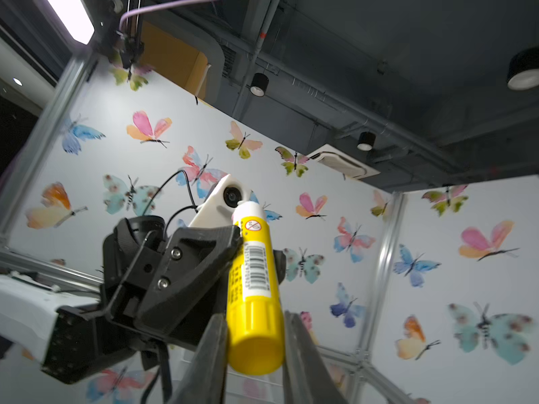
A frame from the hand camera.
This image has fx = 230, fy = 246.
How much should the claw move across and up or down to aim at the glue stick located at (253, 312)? Right: 1 mm, up: 15 mm
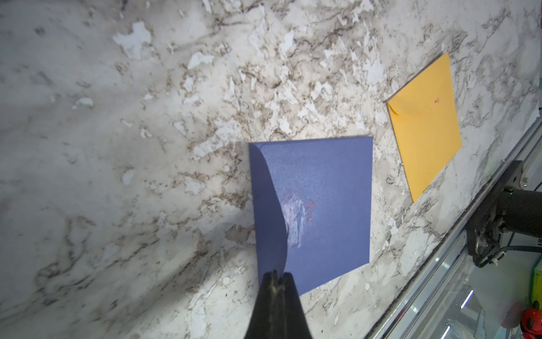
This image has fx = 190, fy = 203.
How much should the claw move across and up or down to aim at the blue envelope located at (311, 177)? Right: 27 mm, up: 24 mm
